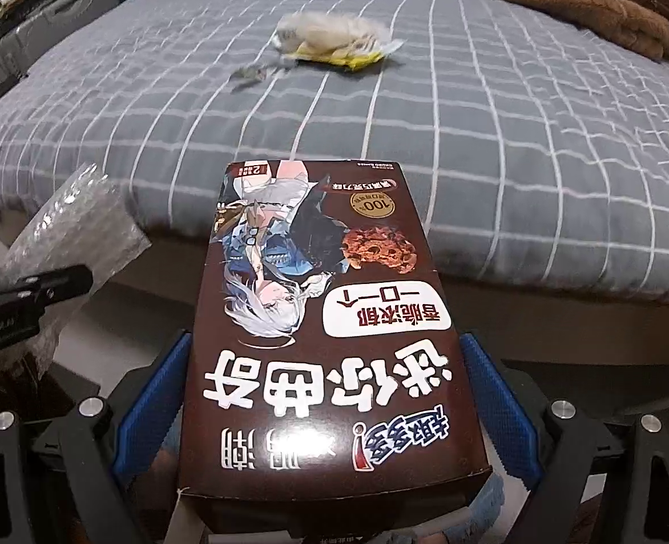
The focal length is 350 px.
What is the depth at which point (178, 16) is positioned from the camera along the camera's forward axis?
0.487 meters

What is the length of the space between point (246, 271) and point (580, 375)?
0.762 metres

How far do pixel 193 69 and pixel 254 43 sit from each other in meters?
0.086

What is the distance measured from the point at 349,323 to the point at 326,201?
0.060m

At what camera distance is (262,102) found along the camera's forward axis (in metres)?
0.266

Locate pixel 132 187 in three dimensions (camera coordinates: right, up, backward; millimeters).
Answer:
(-174, 70, -261)

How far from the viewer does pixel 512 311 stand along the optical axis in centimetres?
29.9

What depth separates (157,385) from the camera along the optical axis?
0.081 metres

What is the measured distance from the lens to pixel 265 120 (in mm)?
251

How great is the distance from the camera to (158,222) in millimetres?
268

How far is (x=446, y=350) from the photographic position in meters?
0.106

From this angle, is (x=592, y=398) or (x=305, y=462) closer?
(x=305, y=462)

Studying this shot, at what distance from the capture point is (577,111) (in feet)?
0.838

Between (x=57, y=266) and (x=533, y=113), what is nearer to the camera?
(x=57, y=266)

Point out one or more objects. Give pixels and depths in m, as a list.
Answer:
- brown cookie box (323, 327): 0.110 m

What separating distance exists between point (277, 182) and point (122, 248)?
0.358 ft

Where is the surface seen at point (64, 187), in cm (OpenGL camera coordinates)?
(-16.1, 4.6, -15.9)

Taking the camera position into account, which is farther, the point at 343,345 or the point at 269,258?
the point at 269,258
